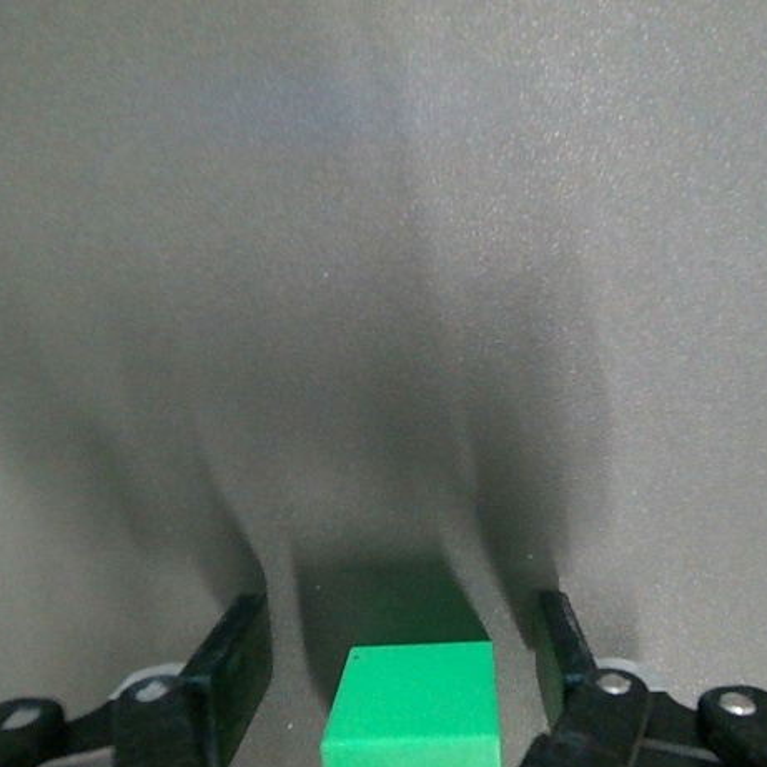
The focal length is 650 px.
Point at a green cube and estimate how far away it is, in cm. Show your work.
Position in the image: (415, 721)
Edge pixels: (328, 719), (498, 719)
Apparent span = 498 - 328 = 170 px
Actual span: about 3.4 cm
Distance = focal length * actual span / apparent span = 650 * 3.4 / 170 = 13.0 cm
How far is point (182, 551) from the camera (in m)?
0.152
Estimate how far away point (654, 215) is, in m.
0.137
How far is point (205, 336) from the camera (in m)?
0.143
